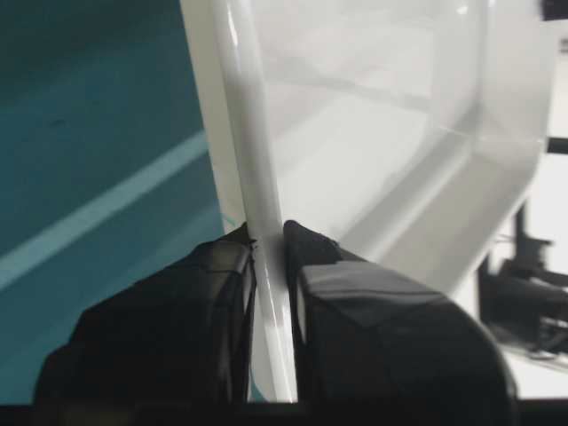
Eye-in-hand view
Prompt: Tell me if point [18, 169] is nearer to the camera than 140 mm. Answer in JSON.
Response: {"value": false}

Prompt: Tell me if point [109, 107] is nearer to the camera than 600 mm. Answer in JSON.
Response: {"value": true}

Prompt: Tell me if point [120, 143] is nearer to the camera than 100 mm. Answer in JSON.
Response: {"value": false}

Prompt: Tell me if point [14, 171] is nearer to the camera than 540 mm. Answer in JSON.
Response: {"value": true}

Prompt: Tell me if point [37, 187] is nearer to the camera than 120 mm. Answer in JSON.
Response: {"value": false}

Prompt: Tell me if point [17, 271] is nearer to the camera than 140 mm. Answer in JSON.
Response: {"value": false}

